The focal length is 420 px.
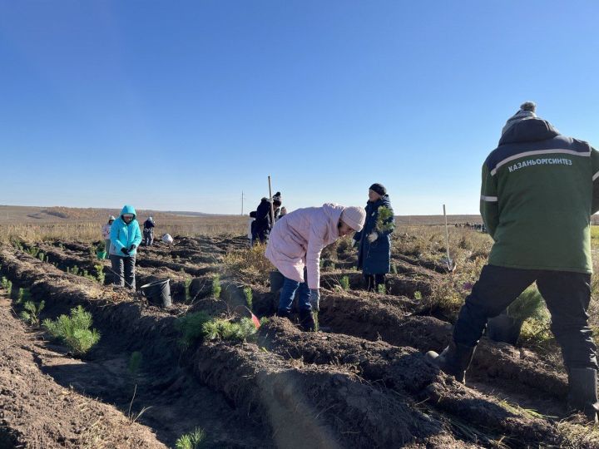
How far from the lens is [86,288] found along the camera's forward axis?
7.02 meters

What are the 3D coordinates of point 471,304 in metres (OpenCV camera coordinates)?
(1.22, 0.57, 2.99)

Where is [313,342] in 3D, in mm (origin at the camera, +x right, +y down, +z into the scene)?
(123, 1064, 3775)

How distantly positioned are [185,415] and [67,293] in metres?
4.59

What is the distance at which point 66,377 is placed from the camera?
3.78 m

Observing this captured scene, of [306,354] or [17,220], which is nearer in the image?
[306,354]

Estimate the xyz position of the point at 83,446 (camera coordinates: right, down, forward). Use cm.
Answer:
(-122, 125, 237)

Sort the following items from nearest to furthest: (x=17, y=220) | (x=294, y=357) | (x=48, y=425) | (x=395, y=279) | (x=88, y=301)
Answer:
(x=48, y=425), (x=294, y=357), (x=88, y=301), (x=395, y=279), (x=17, y=220)

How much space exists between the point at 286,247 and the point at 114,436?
252cm

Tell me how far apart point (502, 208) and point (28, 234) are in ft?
73.9

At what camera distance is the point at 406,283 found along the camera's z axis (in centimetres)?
724

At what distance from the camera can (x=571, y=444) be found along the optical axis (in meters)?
2.37

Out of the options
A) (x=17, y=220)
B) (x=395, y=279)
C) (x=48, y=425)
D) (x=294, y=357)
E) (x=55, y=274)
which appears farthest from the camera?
(x=17, y=220)

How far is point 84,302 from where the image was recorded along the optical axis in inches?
252

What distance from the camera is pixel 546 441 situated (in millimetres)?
2416

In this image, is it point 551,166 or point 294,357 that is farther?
point 294,357

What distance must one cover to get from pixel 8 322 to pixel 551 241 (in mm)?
6247

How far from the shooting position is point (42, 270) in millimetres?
10023

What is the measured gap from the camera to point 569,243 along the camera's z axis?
8.86 ft

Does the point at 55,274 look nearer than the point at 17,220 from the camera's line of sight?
Yes

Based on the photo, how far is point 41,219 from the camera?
62031mm

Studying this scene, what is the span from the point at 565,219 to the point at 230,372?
8.86 ft

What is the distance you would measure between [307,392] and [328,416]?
0.78ft
